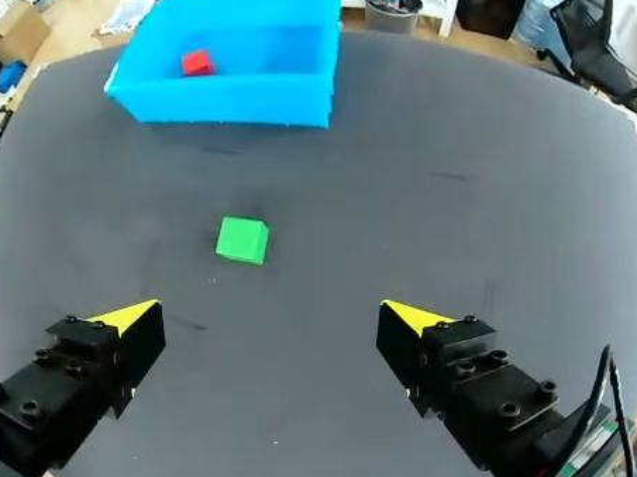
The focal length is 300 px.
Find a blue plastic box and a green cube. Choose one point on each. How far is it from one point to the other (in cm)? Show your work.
Blue plastic box: at (267, 31), depth: about 32.0 cm
Green cube: at (241, 238), depth: about 21.4 cm
Offset across the image: about 23.5 cm
Depth offset = 32.0 - 21.4 = 10.6 cm
Distance = sqrt(offset across the image^2 + depth offset^2) = sqrt(23.5^2 + 10.6^2) = 25.8 cm
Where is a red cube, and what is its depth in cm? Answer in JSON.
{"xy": [195, 64], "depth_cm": 28.4}
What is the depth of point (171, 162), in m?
0.282
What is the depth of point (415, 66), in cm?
27.4
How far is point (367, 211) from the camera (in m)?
0.234
